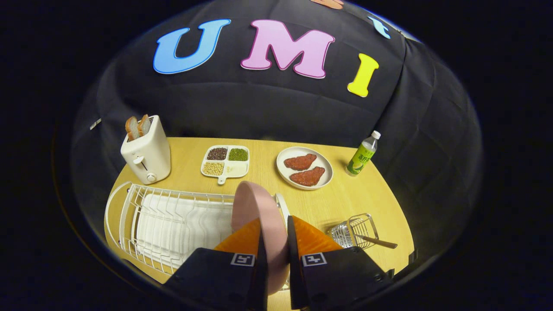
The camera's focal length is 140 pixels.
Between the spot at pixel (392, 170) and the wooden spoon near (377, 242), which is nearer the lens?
The wooden spoon near (377, 242) sits closer.
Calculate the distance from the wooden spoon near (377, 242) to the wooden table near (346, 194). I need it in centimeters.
I'd say 24.0 centimetres.
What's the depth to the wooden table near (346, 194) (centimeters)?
Roughly 42.5 centimetres from the viewpoint.
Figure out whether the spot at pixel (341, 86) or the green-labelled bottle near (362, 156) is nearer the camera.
Pretty sure it's the green-labelled bottle near (362, 156).
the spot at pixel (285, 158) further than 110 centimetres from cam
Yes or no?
no
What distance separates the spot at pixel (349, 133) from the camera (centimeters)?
It's roughly 76.3 centimetres from the lens.
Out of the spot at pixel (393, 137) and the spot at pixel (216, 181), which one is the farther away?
Looks like the spot at pixel (393, 137).
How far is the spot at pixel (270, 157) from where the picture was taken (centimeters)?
Depth: 50.4 centimetres.
